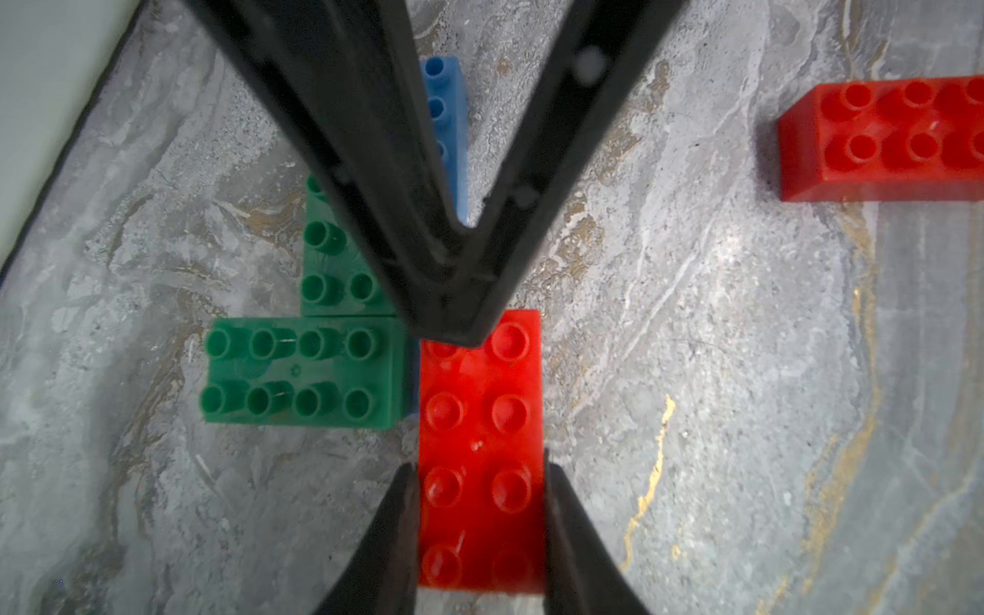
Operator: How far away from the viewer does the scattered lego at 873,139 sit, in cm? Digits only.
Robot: 11
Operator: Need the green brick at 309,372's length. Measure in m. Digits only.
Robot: 0.07
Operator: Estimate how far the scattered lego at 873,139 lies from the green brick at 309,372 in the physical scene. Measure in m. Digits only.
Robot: 0.19
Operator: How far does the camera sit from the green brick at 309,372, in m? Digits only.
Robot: 0.11
